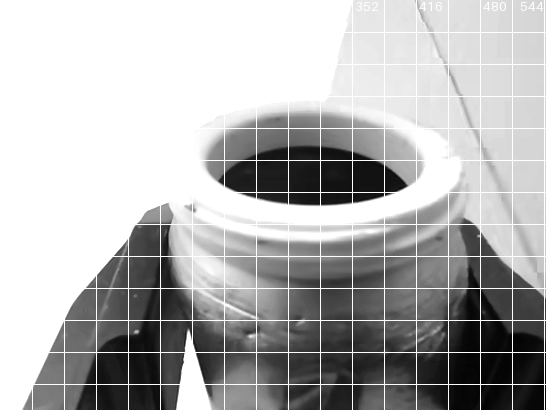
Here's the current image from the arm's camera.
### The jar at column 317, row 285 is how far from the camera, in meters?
0.056

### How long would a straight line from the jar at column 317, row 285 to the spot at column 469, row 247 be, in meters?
0.033

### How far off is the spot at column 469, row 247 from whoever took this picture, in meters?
0.074

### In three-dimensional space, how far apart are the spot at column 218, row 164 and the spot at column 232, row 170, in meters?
0.004

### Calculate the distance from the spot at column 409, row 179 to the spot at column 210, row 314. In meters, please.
0.036

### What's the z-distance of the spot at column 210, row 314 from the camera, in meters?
0.064

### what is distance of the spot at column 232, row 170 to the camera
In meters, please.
0.071

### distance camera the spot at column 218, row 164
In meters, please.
0.067

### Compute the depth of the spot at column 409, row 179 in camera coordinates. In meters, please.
0.069

